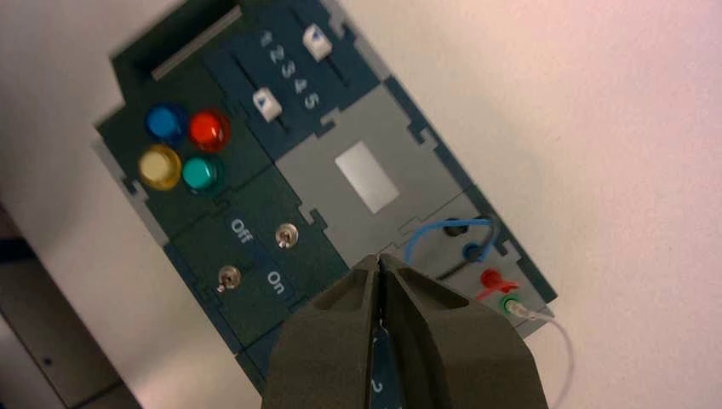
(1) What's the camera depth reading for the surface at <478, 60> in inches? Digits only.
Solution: 13.6
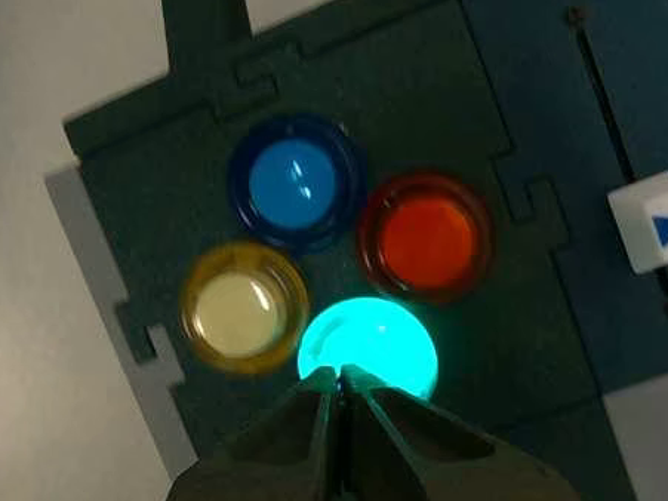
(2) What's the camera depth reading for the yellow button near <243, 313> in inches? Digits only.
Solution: 5.8
